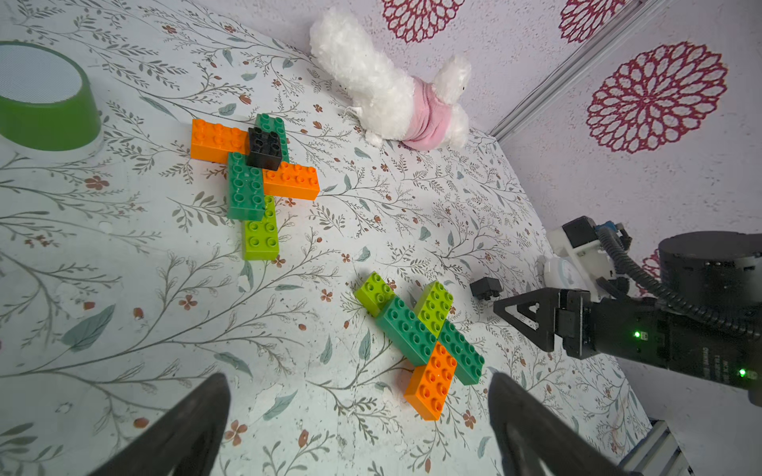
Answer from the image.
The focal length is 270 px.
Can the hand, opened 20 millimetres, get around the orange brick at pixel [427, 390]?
no
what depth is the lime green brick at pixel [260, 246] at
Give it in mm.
~261 millimetres
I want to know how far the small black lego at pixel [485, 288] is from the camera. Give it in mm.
~410 millimetres
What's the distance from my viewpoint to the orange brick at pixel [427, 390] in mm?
~259 millimetres
